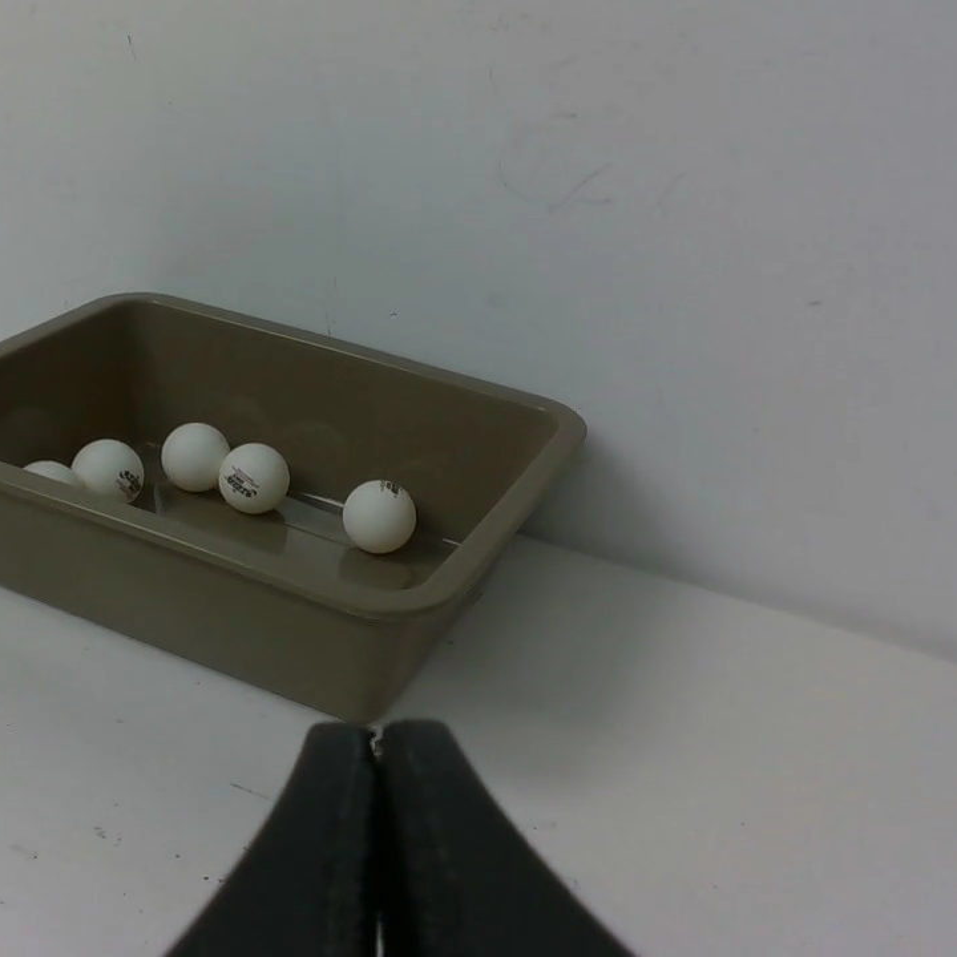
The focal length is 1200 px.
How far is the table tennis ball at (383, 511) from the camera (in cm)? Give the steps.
Physical span: about 4.0 cm
Edges: (353, 542), (405, 490)
Span in pixels = sqrt((405 - 353)^2 + (542 - 490)^2) = 74 px
Distance = focal length * physical span / span in pixels = 1200 * 4.0 / 74 = 64.9 cm
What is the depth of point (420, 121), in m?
0.625
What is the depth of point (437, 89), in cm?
61.4
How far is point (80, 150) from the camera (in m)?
0.727
